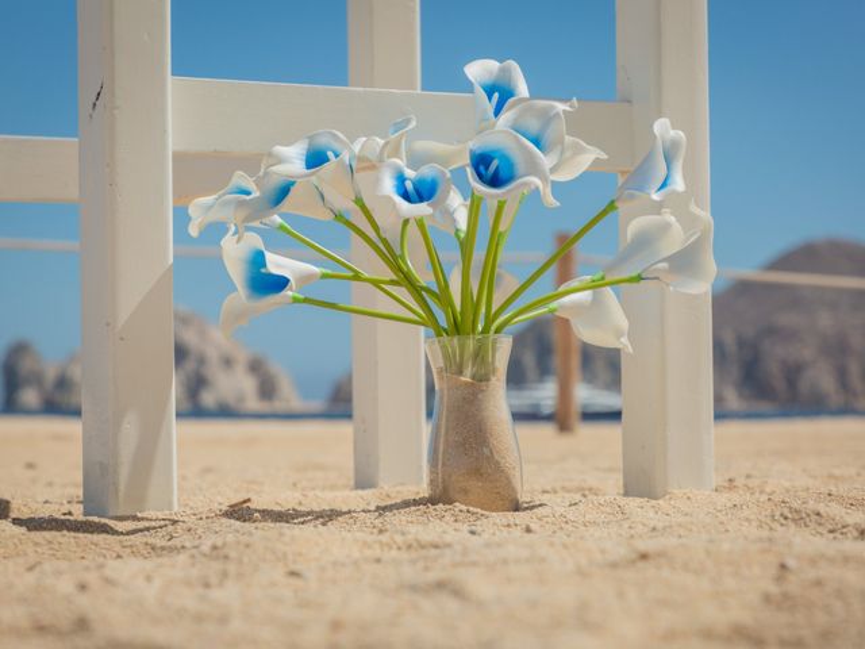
Input: Distance of the spot at pixel x=610, y=315 from the lens? Tell me briefly.
Output: 1.45 m, roughly.
Input: Out of the bouquet of calla lilies and the spot at pixel x=668, y=372, which is closer in? Tell me briefly.
Output: That would be the bouquet of calla lilies.
Input: What is the depth value of the green flower stem at x=561, y=295? Tell me briefly.
Output: Approximately 1.42 m.
Input: How far does the camera sit from the spot at pixel x=456, y=452? Tell me briefly.
Output: Depth: 1.38 m.
Input: I'd like the distance from the camera to the glass vase at x=473, y=425. Tell me briefly.
Output: Somewhere near 1.38 m.
Input: Please tell me the depth of the spot at pixel x=258, y=269 as seen from the camera. Tell me briefly.
Output: Approximately 1.39 m.
Input: Measure how far the bouquet of calla lilies at x=429, y=198 and the green flower stem at x=561, y=295 are from each other. Tell me briefly.
Output: Roughly 0.18 m in a straight line.
